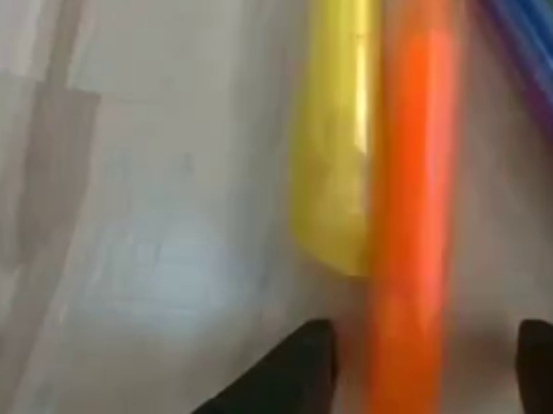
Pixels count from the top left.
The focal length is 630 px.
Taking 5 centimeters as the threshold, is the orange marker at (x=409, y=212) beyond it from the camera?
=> yep
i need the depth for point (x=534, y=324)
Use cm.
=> 9.9
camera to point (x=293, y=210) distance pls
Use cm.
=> 10.4
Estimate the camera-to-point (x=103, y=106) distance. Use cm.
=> 10.9
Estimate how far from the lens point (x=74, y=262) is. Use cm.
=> 10.7
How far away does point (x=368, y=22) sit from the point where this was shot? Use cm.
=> 10.3
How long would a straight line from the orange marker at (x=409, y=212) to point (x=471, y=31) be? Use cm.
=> 3.4
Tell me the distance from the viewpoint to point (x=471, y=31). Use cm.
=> 10.6
